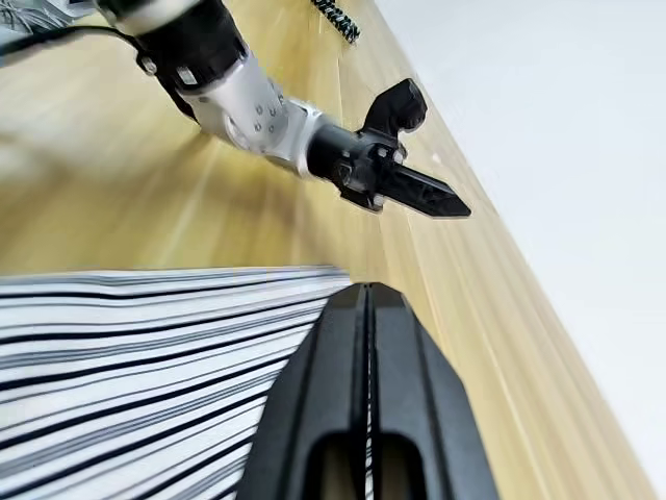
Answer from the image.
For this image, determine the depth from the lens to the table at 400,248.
Approximately 428 millimetres.

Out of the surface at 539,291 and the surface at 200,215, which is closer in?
The surface at 200,215, by the look of it.

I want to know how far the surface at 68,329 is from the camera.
Approximately 158 millimetres.

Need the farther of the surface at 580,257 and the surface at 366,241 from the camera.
The surface at 580,257 is more distant.

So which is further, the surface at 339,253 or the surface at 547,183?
It's the surface at 547,183.

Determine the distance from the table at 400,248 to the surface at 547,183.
The distance is about 528 millimetres.

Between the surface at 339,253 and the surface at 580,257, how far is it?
approx 591 millimetres

